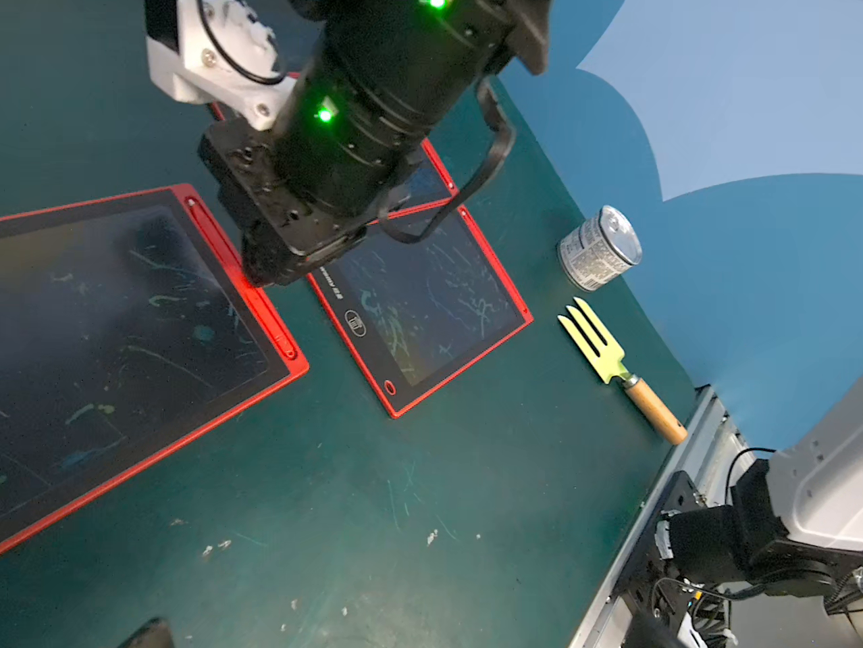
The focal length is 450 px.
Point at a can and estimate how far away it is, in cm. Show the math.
Position in the image: (599, 251)
Opposite edges: (564, 270), (632, 227)
Apparent size = sqrt((632 - 564)^2 + (270 - 227)^2) = 80 px
True size ≈ 8.9 cm
Distance from the camera = focal length * true size / apparent size = 450 * 8.9 / 80 = 50.1 cm
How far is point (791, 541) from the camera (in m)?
0.328
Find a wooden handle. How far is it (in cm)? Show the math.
Position in the image: (645, 396)
Opposite edges: (633, 384), (681, 442)
Apparent size = sqrt((681 - 633)^2 + (442 - 384)^2) = 75 px
True size ≈ 8.2 cm
Distance from the camera = focal length * true size / apparent size = 450 * 8.2 / 75 = 49.2 cm
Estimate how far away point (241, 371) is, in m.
0.274
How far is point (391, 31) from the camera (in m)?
0.150
